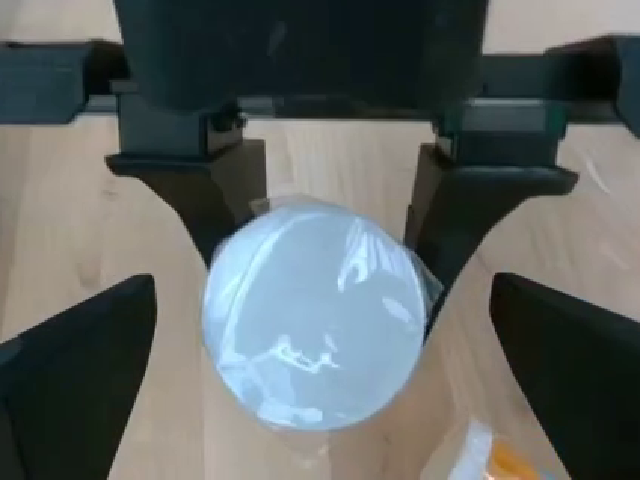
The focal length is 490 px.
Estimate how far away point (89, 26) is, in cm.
30.1
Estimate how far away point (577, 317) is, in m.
0.081
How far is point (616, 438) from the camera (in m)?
0.073
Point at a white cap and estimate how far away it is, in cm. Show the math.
Position in the image: (316, 293)
Opposite edges: (289, 426), (338, 207)
Size in the image = sqrt((338 - 289)^2 + (426 - 207)^2) = 224 px
True size ≈ 4.5 cm
Depth = focal length * true size / size in the image = 490 * 4.5 / 224 = 9.8 cm
